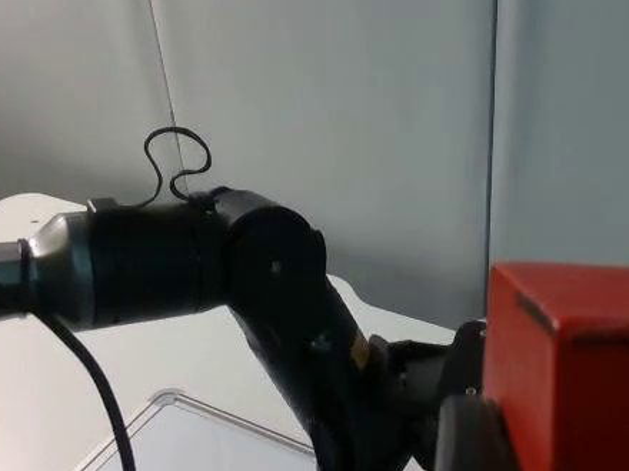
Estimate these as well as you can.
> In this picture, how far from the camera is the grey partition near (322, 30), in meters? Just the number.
0.835
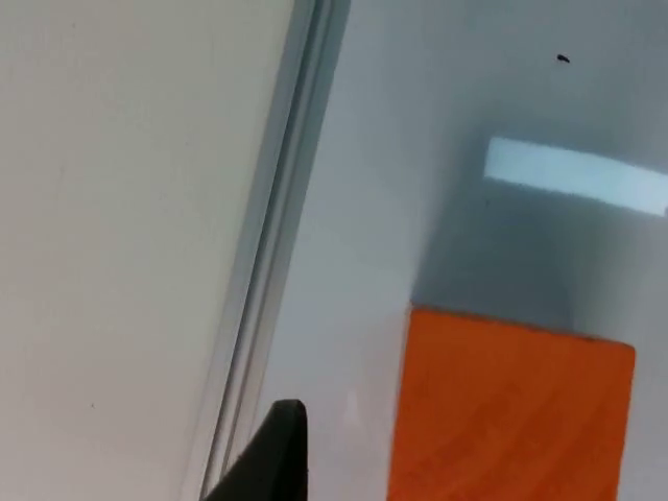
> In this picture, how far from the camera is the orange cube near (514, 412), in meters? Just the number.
0.150
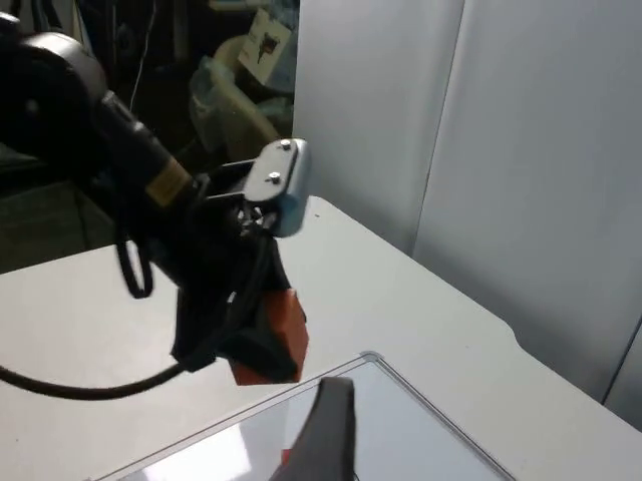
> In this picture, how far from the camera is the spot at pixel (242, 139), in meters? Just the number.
2.142
